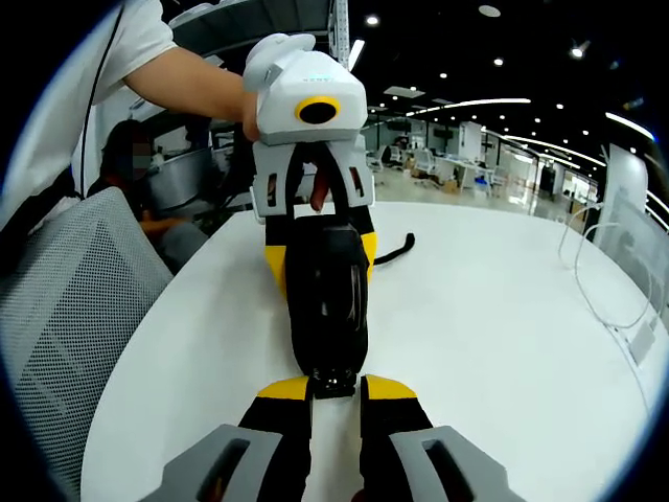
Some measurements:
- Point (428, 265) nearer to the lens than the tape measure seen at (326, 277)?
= No.
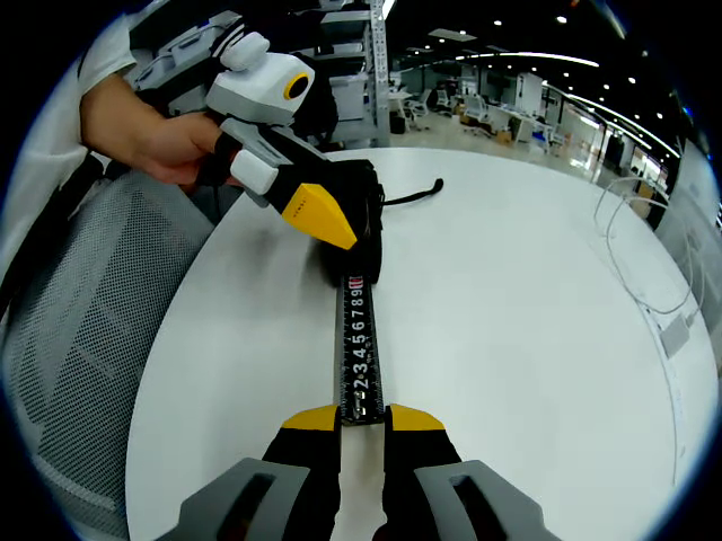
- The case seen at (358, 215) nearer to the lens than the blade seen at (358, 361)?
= No.
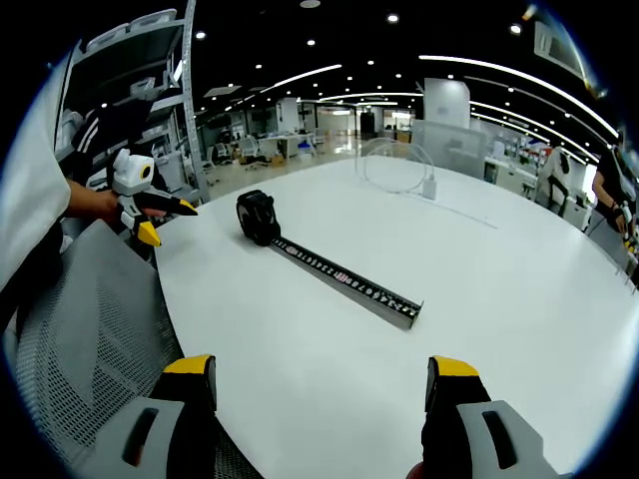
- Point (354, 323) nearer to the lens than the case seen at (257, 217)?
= Yes.
